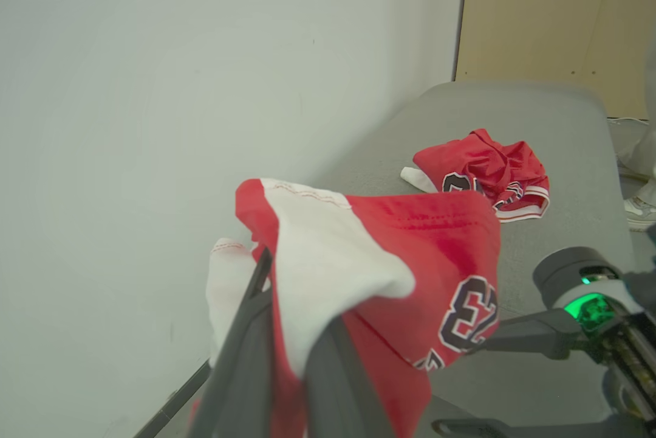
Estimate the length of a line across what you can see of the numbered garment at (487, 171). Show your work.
True size ~ 17.8 cm
Edges: (427, 148), (548, 195)
Size in the image = sqrt((548 - 427)**2 + (195 - 148)**2) = 130 px
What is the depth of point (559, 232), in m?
0.387
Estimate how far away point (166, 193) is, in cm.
48.2
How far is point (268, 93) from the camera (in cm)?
59.8
